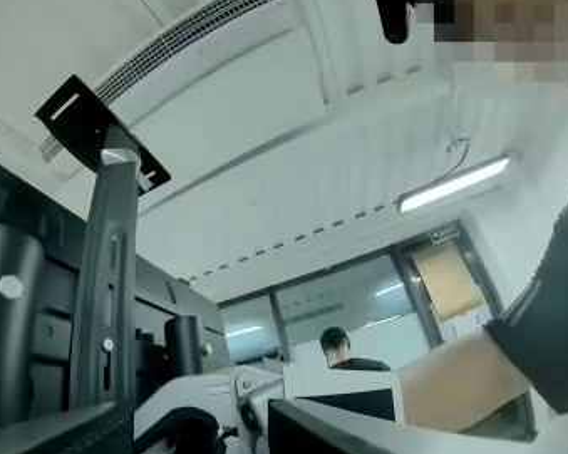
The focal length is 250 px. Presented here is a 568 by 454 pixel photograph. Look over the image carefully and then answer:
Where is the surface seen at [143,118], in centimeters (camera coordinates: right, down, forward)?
(-64.3, -56.6, 109.7)

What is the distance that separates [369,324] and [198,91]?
2997mm

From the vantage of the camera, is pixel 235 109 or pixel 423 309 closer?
pixel 235 109

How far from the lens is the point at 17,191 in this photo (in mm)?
218

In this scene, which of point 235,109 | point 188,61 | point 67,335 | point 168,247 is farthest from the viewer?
point 168,247

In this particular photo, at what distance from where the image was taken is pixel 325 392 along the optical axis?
11.8 cm

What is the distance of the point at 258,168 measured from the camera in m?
1.93

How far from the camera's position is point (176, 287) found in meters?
0.55

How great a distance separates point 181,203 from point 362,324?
2523 mm

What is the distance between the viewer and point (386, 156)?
2382 mm

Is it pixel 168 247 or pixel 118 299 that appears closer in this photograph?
pixel 118 299

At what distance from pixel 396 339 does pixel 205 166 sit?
280.4cm

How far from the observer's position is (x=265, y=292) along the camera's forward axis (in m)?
3.50

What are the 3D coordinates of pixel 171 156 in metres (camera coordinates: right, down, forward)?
(-0.597, -0.415, 1.323)

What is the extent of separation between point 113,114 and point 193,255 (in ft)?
8.63

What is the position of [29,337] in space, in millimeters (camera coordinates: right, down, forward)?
(-128, 53, 78)

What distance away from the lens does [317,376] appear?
0.409 feet

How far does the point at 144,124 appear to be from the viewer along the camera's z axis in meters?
1.12

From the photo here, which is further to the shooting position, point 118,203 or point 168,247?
point 168,247

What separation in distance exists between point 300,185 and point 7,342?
2376 millimetres

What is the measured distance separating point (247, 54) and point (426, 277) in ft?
10.16

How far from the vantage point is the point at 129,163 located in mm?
327

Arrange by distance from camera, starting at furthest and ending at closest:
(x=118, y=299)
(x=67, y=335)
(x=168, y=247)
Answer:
(x=168, y=247), (x=118, y=299), (x=67, y=335)
